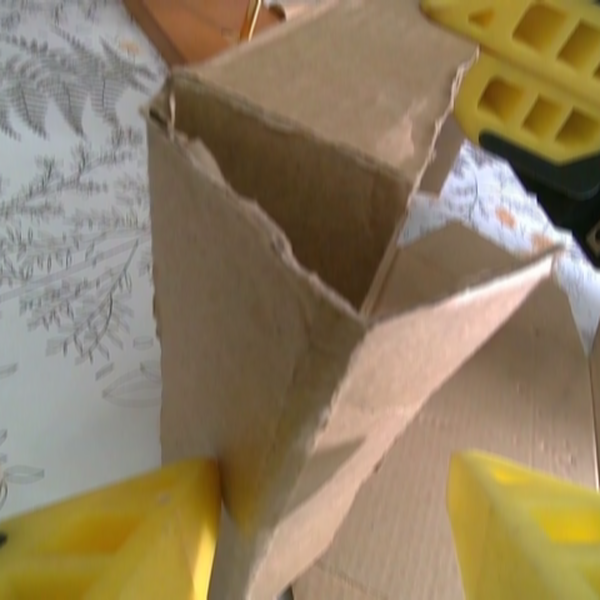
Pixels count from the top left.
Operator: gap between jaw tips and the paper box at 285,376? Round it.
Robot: From the fingertips, the distance to the paper box at 285,376 comes to 4 cm.
